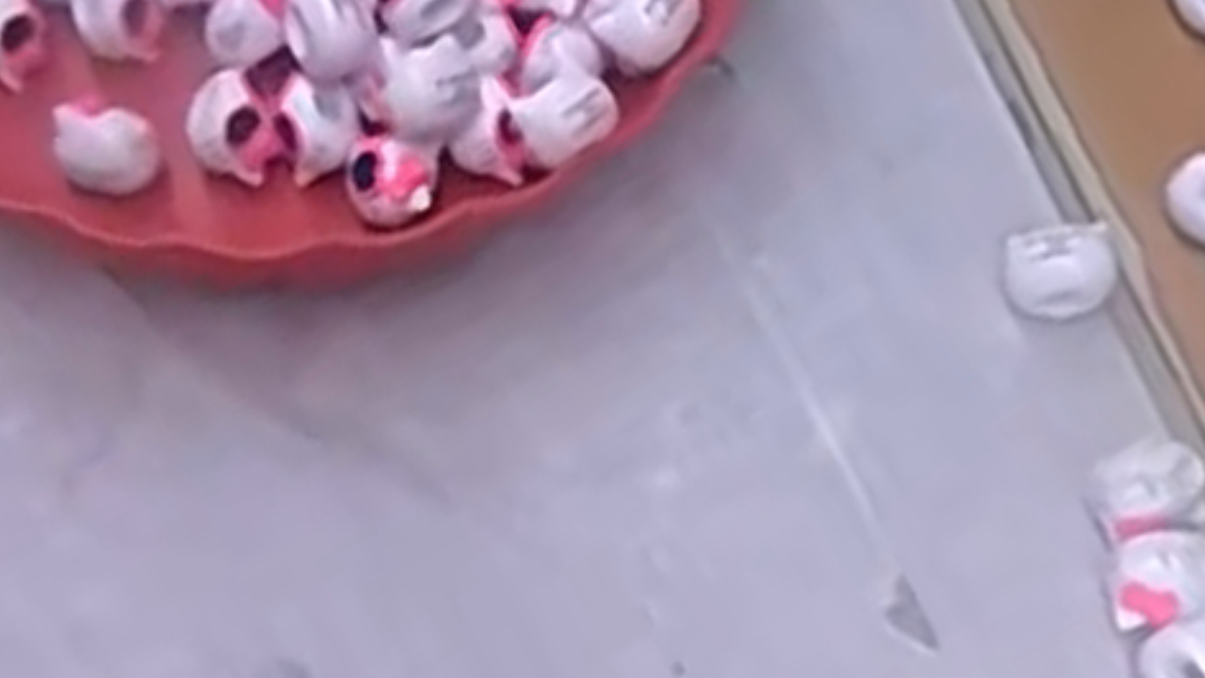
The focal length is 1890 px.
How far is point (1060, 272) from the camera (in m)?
0.45
